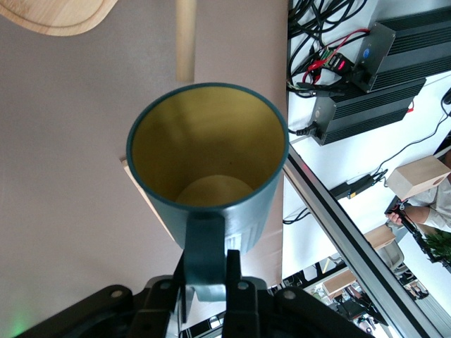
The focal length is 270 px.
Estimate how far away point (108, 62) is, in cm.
36.0
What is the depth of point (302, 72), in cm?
51.3
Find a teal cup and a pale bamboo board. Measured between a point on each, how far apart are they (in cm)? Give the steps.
Teal cup: at (207, 146), depth ~ 19.7 cm
Pale bamboo board: at (60, 17), depth ~ 30.0 cm
Difference across the image ~ 22.9 cm
Depth difference = 30.0 - 19.7 = 10.3 cm
Total distance = sqrt(difference across the image**2 + depth difference**2) = sqrt(22.9**2 + 10.3**2) = 25.1 cm
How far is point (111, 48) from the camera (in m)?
0.350
